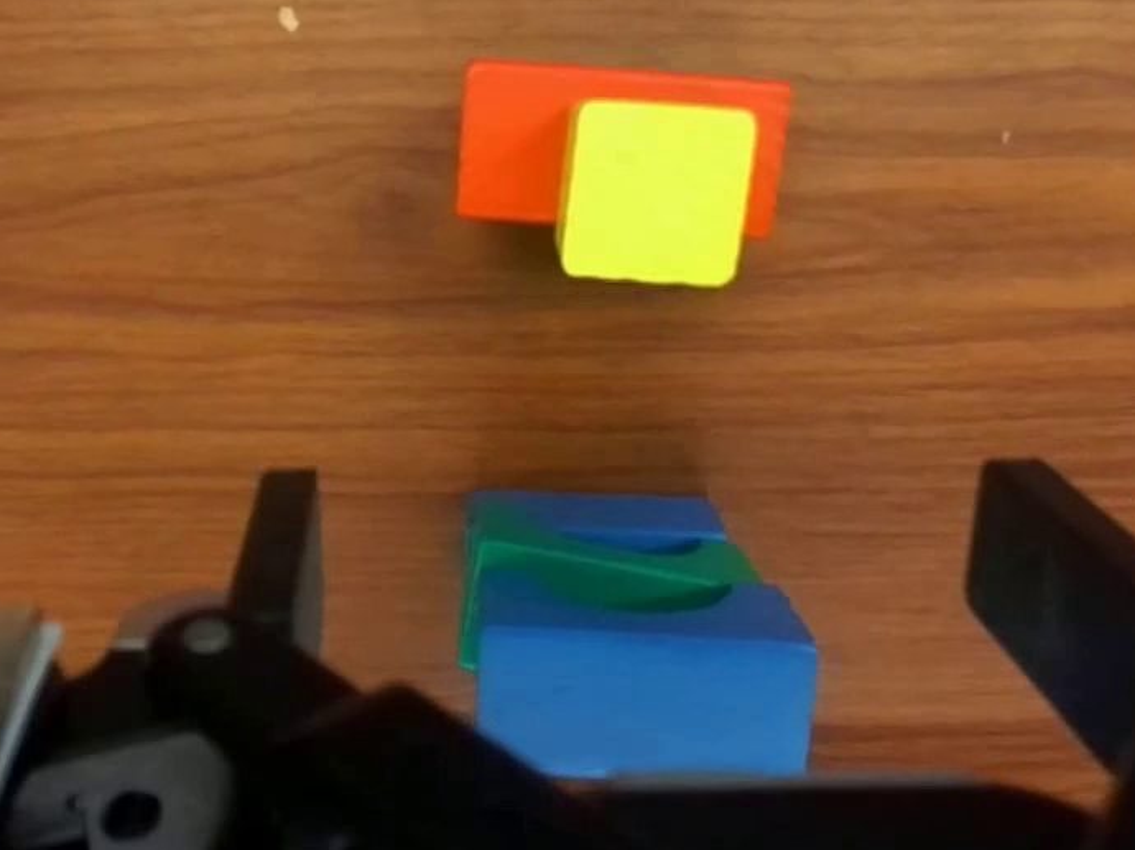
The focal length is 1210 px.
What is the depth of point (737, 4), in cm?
27.2
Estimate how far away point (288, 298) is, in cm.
29.4
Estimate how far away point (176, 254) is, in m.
0.293
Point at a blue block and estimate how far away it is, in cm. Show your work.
Position in the image: (619, 691)
Edges: (480, 671), (815, 688)
Apparent span = sqrt((815 - 480)**2 + (688 - 671)**2) = 335 px
Physical span ~ 5.8 cm
Depth = focal length * physical span / apparent span = 1210 * 5.8 / 335 = 20.9 cm
